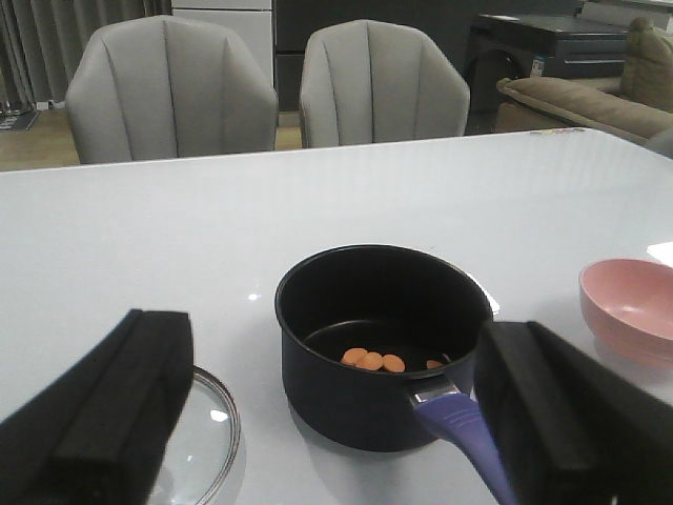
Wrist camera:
Of the two, the surface at x=182, y=194 and the surface at x=505, y=342, the farther is the surface at x=182, y=194.
Relative to the camera, the surface at x=33, y=229 sits at a depth of 25 in.
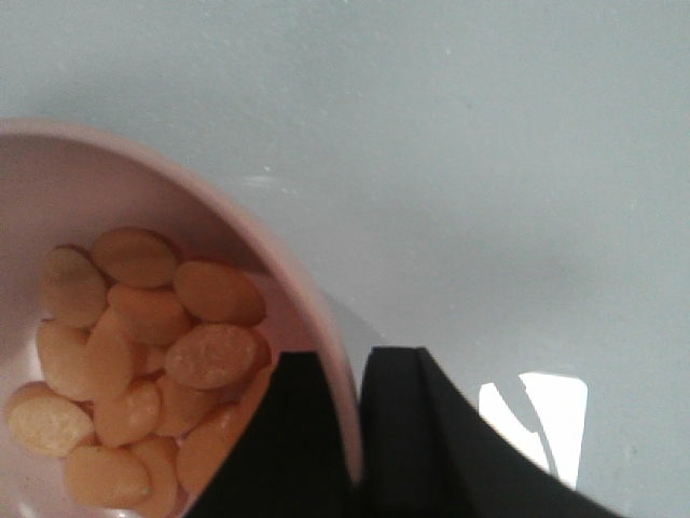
Of the two, the surface at x=377, y=393 and the surface at x=343, y=148, the farther is the surface at x=343, y=148.
Relative to the camera, the surface at x=615, y=492 sits at a depth of 6 in.
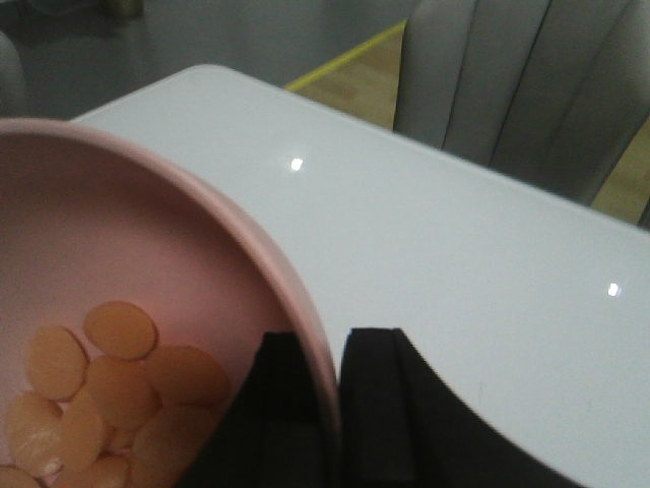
Of the two, the surface at x=241, y=403 and the surface at x=592, y=429, the farther is the surface at x=592, y=429.
Relative to the camera, the surface at x=359, y=346 sits at a depth of 4 in.
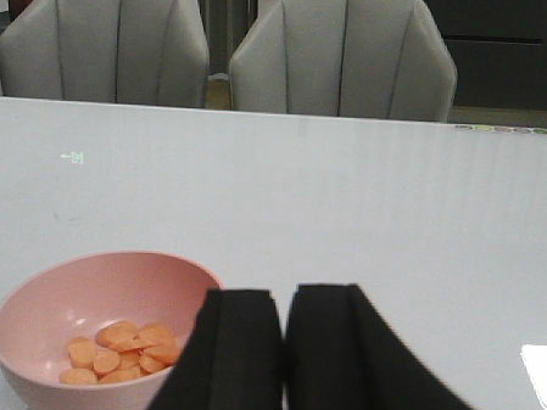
Of the two, the surface at x=345, y=18 and the surface at x=211, y=377, the farther is the surface at x=345, y=18.
Relative to the camera, the surface at x=187, y=1 sits at a depth of 50 in.
